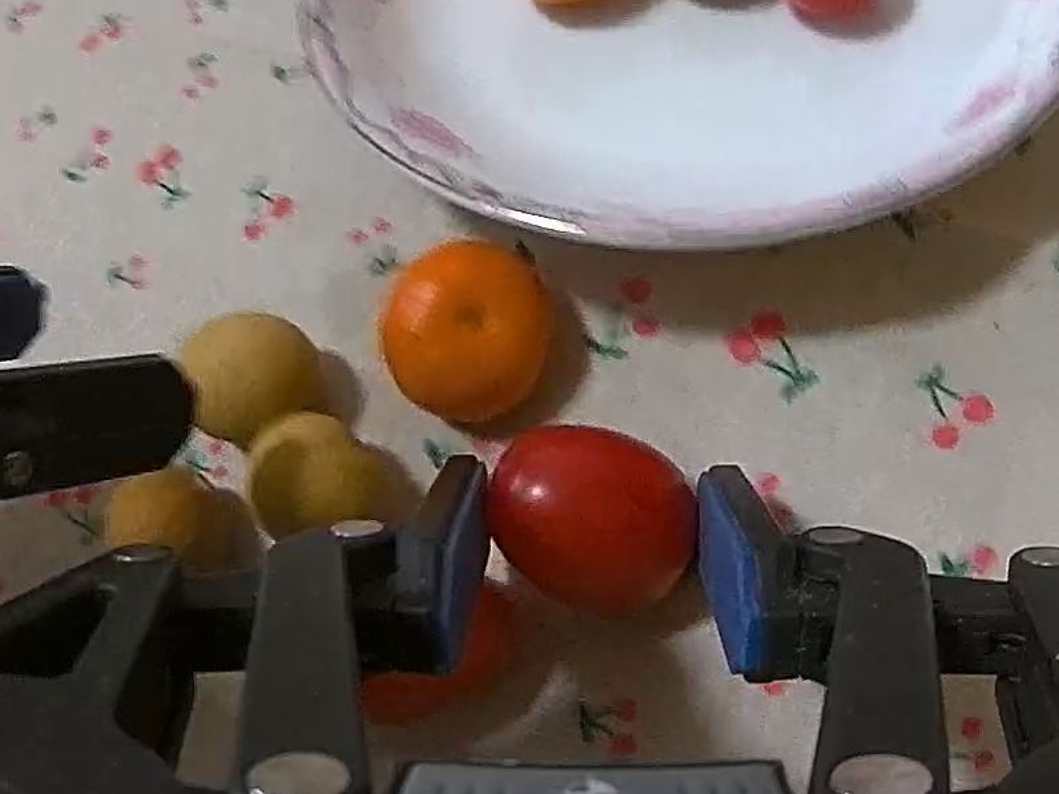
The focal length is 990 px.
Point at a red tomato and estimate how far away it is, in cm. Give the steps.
Position in the image: (594, 518)
Opposite edges: (552, 597), (631, 437)
Apparent size = sqrt((631 - 552)^2 + (597 - 437)^2) = 178 px
True size: about 2.6 cm
Depth = focal length * true size / apparent size = 990 * 2.6 / 178 = 14.5 cm
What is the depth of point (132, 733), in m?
0.060
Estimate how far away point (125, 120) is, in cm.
25.5
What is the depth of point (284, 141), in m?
0.240
